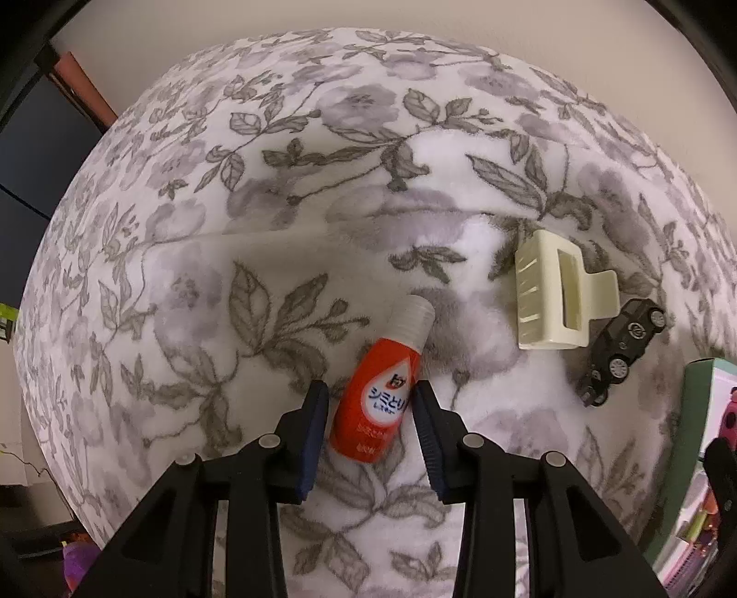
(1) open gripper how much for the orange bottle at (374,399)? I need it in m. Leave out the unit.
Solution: 0.023
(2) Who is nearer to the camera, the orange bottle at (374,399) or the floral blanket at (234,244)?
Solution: orange bottle
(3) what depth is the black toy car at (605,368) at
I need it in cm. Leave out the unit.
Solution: 9.0
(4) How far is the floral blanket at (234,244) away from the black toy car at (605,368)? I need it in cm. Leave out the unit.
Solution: 19.5
